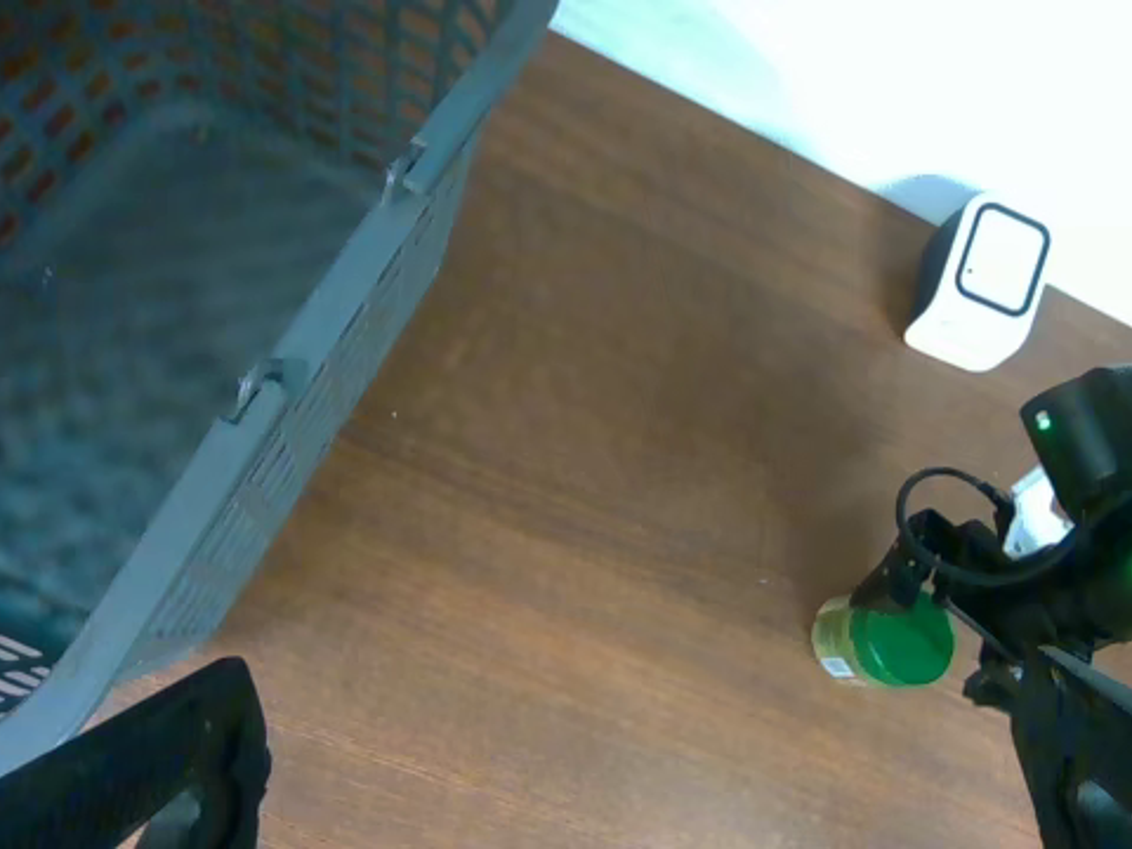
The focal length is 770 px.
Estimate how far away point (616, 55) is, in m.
0.699
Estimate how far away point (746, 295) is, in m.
0.659
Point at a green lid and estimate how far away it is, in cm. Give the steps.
Location: (906, 640)
Edge pixels: (856, 654), (951, 632)
Apparent size = √((951 - 856)² + (654 - 632)²) = 98 px
Actual size ≈ 6.0 cm
Depth = focal length · actual size / apparent size = 770 · 6.0 / 98 = 47.1 cm
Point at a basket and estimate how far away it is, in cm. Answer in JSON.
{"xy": [178, 163], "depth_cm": 54.6}
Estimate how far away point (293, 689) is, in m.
0.478
